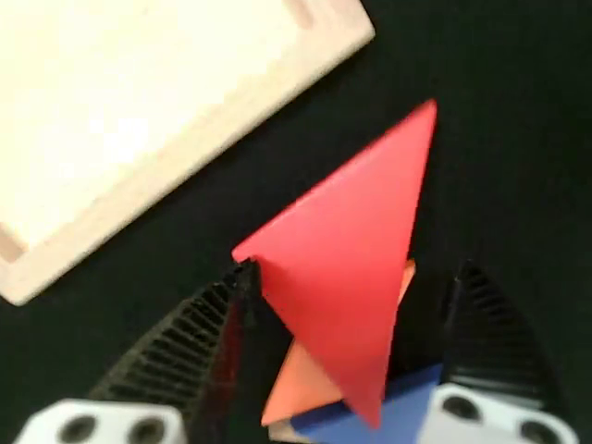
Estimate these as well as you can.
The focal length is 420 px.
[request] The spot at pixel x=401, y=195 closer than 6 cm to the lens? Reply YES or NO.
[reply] NO
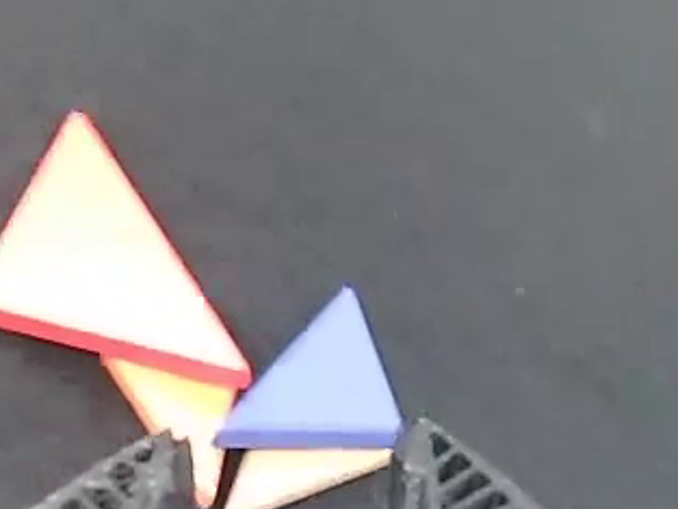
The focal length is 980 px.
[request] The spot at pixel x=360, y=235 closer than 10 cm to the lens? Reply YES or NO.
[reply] NO
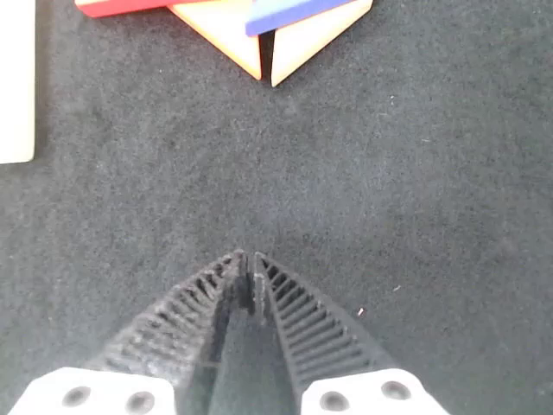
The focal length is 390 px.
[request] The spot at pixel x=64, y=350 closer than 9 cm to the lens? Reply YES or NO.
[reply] NO
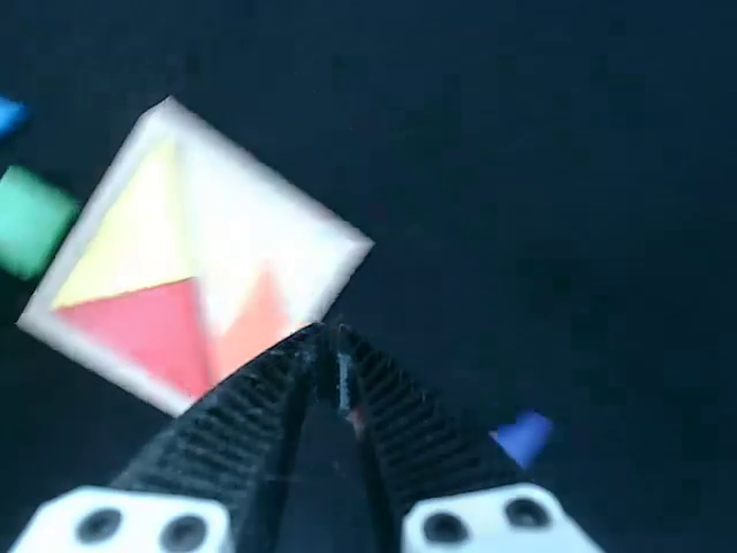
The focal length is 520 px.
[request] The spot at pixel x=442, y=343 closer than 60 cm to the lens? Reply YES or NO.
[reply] YES
